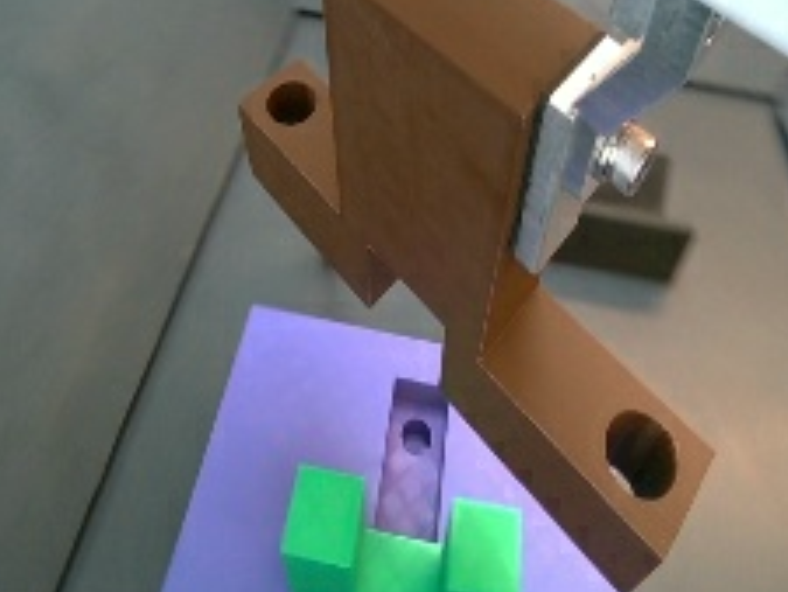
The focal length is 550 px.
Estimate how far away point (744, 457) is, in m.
0.380
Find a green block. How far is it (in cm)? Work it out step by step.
Position in the image: (323, 520)
Endpoints: (286, 538), (359, 546)
Size in pixels = √((359 − 286)² + (546 − 538)²) = 73 px
Actual size ≈ 3.1 cm
Distance = focal length × actual size ÷ size in pixels = 550 × 3.1 ÷ 73 = 23.4 cm
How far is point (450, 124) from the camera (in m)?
0.127
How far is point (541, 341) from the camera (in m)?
0.173
